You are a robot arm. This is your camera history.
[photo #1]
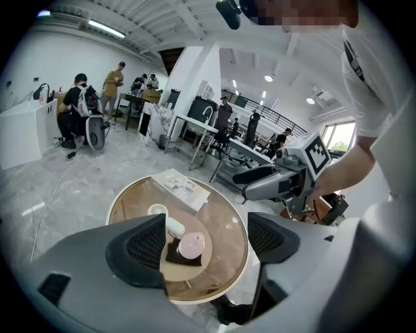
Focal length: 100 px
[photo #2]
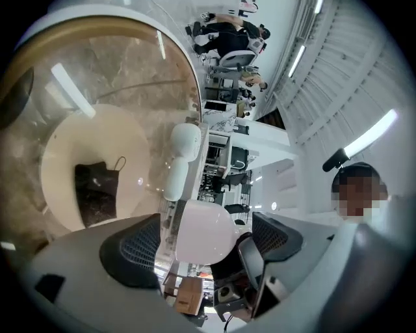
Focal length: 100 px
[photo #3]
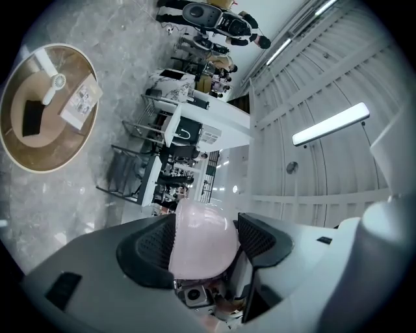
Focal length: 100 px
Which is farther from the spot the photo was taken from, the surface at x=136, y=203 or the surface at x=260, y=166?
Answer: the surface at x=260, y=166
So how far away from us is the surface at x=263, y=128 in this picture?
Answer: 2.49 m
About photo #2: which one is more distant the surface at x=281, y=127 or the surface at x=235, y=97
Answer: the surface at x=281, y=127
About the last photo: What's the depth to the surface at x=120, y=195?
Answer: 1.30 m
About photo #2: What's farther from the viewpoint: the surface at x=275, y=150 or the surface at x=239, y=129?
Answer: the surface at x=239, y=129
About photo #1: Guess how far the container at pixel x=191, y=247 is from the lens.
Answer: 0.24 m
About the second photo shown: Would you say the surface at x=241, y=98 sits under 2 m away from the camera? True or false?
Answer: false
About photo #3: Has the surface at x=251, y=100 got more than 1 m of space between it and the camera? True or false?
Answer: true
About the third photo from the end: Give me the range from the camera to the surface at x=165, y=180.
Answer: 0.45 m
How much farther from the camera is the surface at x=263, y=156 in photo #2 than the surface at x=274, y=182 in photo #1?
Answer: 3.53 m
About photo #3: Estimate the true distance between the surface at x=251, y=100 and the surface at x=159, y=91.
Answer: 2.92 m
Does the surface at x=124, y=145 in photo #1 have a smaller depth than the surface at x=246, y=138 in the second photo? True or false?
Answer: true
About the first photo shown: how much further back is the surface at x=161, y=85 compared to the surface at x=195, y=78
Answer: 2.35 m
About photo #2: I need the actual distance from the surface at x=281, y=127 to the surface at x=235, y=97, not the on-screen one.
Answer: 2.15 m
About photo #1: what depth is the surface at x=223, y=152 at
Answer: 2.18 m
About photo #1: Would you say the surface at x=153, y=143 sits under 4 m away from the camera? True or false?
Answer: true
